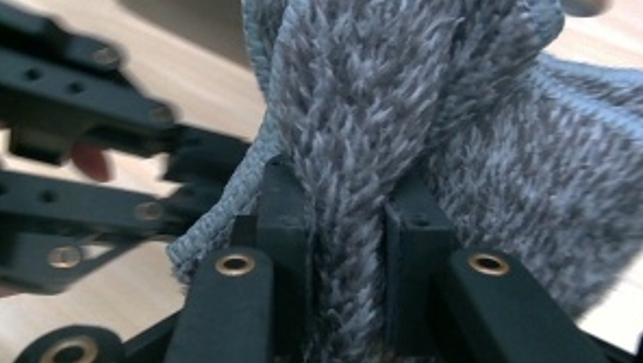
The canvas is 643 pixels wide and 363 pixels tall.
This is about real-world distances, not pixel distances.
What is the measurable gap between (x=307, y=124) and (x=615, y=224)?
0.189ft

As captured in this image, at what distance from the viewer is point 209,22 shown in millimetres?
301

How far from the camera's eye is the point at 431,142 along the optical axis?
9.5 centimetres

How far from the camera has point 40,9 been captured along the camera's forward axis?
351 millimetres

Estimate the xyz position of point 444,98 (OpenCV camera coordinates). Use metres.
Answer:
(0.023, -0.016, 0.089)

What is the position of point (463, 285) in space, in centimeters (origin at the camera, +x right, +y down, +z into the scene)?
(2.0, 1.4, 6.8)

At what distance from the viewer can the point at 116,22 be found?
344mm

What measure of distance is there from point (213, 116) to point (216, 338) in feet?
0.84

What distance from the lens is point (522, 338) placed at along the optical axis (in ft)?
0.19

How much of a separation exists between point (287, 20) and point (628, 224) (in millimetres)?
69

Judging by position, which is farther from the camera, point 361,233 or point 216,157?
point 216,157

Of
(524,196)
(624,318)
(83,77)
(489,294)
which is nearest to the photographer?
(489,294)

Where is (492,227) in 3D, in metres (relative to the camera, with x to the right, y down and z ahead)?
(0.033, 0.009, 0.094)

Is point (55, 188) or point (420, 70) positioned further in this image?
point (55, 188)

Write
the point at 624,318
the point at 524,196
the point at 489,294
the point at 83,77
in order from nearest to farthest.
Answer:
the point at 489,294 → the point at 524,196 → the point at 83,77 → the point at 624,318

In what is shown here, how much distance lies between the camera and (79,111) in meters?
0.12

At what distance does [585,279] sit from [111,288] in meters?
0.22

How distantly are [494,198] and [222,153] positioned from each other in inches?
3.13

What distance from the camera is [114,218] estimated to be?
0.11 metres

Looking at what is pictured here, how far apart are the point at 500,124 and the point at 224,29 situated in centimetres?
24.2

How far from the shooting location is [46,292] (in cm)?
11.2

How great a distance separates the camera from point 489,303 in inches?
2.50
